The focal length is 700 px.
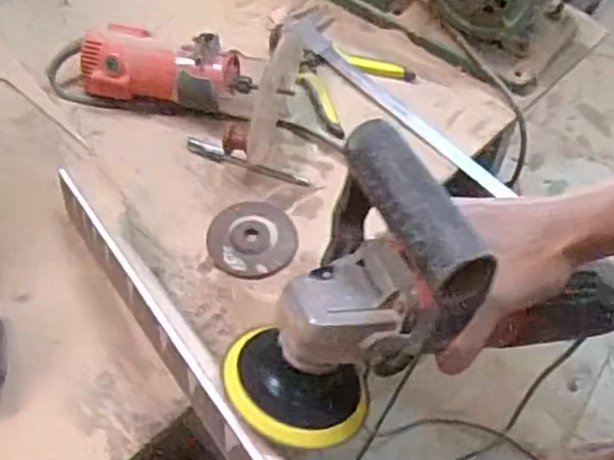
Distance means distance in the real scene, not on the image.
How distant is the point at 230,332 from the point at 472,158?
33.0cm

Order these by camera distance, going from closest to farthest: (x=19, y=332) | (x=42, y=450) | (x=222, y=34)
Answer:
(x=42, y=450), (x=19, y=332), (x=222, y=34)

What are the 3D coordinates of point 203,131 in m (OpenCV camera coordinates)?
(-0.115, -0.110, 0.776)

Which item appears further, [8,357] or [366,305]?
[8,357]

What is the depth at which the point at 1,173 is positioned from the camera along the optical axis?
2.438 feet

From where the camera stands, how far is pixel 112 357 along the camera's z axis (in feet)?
2.030

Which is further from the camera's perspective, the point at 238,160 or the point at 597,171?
the point at 597,171

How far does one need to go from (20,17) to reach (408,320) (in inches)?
27.89

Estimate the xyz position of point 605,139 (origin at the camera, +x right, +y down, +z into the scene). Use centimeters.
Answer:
(72.1, -21.9, 171.9)

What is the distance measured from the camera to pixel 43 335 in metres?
0.635

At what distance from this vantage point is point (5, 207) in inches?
28.19

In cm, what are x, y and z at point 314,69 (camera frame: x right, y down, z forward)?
(0.8, -19.2, 83.4)

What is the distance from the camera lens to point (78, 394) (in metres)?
0.602

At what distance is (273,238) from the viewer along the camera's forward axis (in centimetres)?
69.3

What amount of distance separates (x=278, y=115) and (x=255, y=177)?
0.283 feet

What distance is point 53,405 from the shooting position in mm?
596

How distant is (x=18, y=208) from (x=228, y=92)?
0.249 m

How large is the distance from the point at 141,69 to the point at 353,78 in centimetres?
25.0

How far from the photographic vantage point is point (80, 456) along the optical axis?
572 millimetres

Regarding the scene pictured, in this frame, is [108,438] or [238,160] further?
[238,160]

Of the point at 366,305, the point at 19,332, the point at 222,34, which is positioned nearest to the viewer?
the point at 366,305

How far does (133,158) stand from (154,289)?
260 millimetres

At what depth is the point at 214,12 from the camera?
941 millimetres
